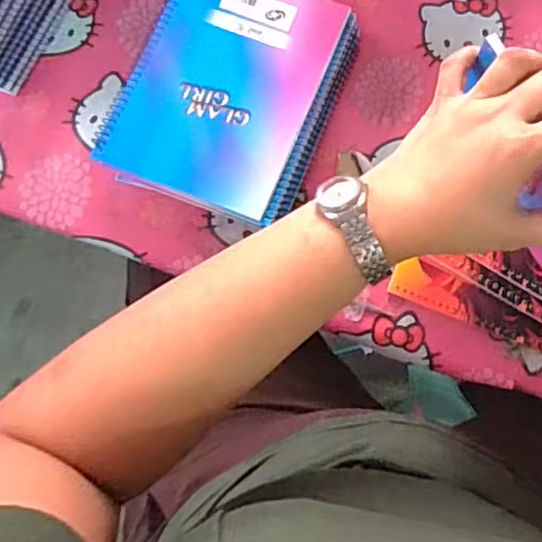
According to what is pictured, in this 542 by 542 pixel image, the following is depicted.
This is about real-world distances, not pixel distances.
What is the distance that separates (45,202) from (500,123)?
41.4 cm

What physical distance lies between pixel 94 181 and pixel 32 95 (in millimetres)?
105

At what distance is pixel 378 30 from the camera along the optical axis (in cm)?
52.0

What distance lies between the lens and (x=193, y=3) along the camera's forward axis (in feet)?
1.592

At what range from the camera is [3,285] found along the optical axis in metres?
1.295

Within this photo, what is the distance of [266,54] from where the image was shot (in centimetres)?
48.3

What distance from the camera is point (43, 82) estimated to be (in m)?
0.569

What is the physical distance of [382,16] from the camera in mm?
522

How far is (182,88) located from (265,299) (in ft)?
0.824

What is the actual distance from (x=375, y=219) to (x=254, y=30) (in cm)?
26.4

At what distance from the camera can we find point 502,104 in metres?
0.292

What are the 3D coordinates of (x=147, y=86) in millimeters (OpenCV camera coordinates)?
(-101, -157, 496)

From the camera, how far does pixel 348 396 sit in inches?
23.60

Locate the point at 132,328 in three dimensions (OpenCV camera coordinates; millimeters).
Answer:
(-65, 24, 323)

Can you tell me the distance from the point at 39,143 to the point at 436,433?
41.9cm

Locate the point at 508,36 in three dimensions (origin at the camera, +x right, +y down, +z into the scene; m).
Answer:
(0.226, -0.223, 0.504)

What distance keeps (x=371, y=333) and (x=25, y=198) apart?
32.2 cm

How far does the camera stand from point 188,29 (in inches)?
19.07
